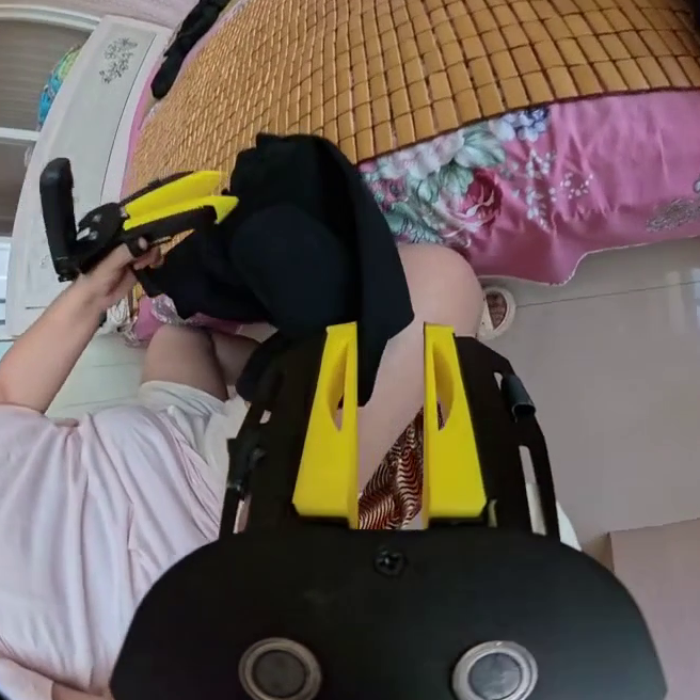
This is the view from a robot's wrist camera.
### Find the depth of pixel column 466, row 387. (in millimeters)
around 84 mm

### If you stretched a string from pixel column 155, row 489 straight to pixel column 616, row 429, how long would it be (millimeters)?
around 757 mm

### camera to pixel column 585, row 416 distance pls
(in millimeters)
around 488 mm

### Pixel column 424, row 102 is how far from the camera (millimeters)?
around 204 mm

### Tell me by how much pixel column 155, row 489 is farther from the camera than pixel column 407, row 593. (in millimeters)
around 194 mm

### Which one is deeper in the image, pixel column 179, row 166 or pixel column 616, row 429?
pixel column 179, row 166

### How much distance lies between pixel column 585, row 416 and pixel column 424, row 102, point to point (millimeters)?
around 626 mm

### How far is it from pixel column 179, row 166 over to pixel column 466, row 387 (millimeters)?
around 745 mm

